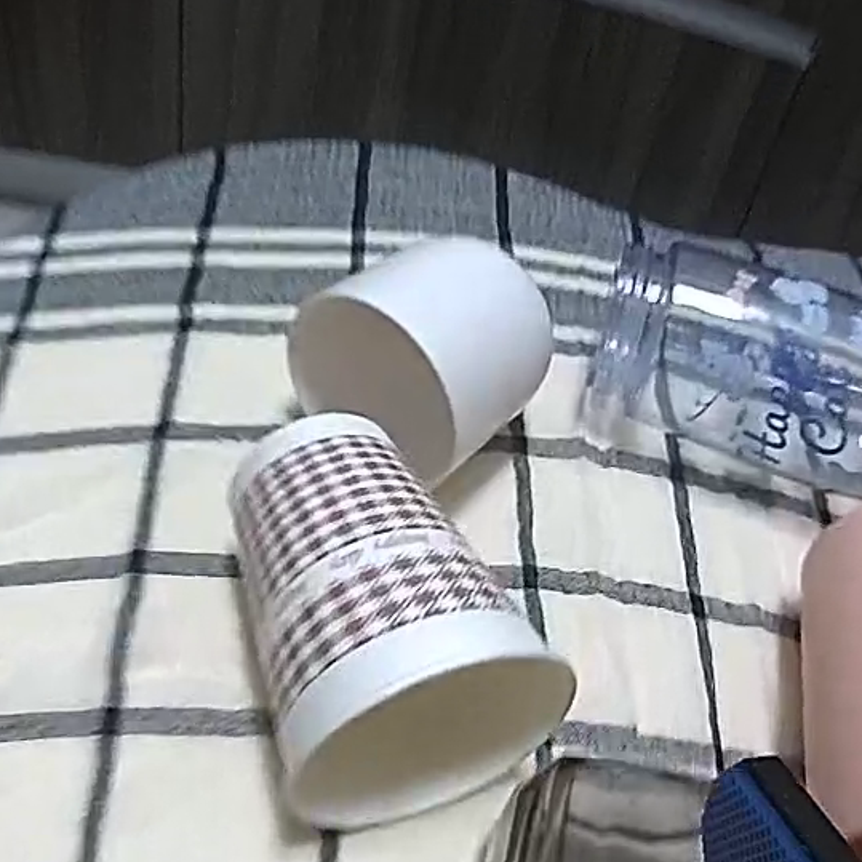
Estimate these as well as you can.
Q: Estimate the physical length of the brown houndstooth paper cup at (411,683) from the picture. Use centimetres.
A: approx. 10.4 centimeters
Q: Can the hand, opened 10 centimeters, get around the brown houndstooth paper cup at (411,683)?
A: yes
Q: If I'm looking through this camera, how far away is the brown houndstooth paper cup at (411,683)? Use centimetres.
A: approx. 20.3 centimeters
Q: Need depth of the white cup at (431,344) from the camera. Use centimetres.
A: approx. 27.3 centimeters
